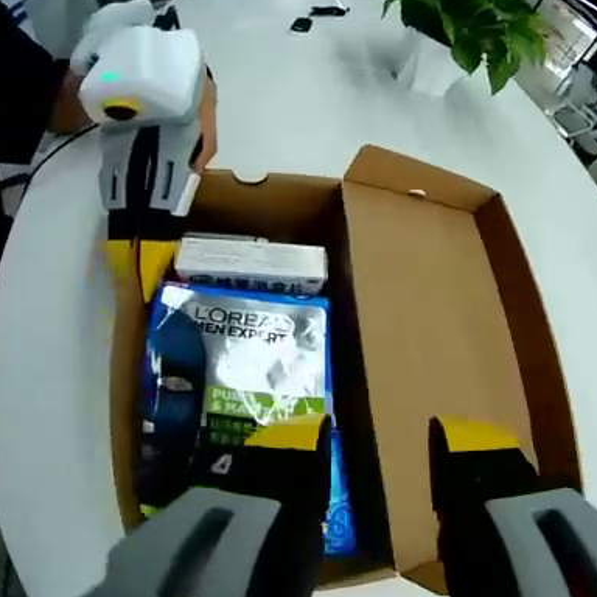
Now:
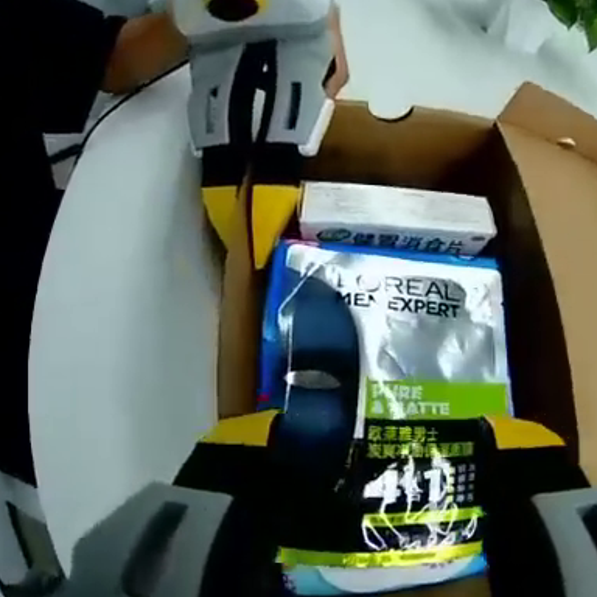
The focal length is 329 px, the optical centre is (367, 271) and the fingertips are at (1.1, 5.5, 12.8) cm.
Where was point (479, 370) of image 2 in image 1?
[300, 384]
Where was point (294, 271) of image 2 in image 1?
[166, 305]
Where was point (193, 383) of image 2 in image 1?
[105, 389]
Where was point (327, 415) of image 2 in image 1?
[183, 409]
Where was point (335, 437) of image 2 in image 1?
[187, 425]
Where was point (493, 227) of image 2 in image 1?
[325, 273]
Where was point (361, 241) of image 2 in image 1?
[223, 283]
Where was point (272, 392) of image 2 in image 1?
[150, 391]
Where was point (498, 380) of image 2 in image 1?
[317, 392]
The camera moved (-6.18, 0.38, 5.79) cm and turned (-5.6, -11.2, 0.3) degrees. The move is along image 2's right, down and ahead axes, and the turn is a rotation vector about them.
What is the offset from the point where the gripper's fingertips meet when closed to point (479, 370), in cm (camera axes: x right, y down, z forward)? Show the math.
In image 1: (300, 384)
Lens distortion: too large to triangulate
Estimated depth ≈ 15.9 cm
Right of the camera ≈ 5.8 cm
Down from the camera ≈ 5.2 cm
From the fingertips = (right, down, depth) − fingertips = (5.8, 5.2, 15.9) − (1.1, 5.5, 12.8) = (4.7, -0.3, 3.1) cm
Between the fingers? no
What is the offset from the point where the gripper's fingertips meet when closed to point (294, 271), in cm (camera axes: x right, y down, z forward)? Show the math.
In image 1: (166, 305)
Lens distortion: too large to triangulate
Estimated depth ≈ 16.8 cm
Right of the camera = (x − centre x) × depth / focal length = (294 − 367) × 16.8 / 329 = -3.7 cm
Down from the camera = (y − centre y) × depth / focal length = (271 − 271) × 16.8 / 329 = 0.0 cm
From the fingertips = (right, down, depth) − fingertips = (-3.7, 0.0, 16.8) − (1.1, 5.5, 12.8) = (-4.8, -5.5, 4.0) cm
Between the fingers? no
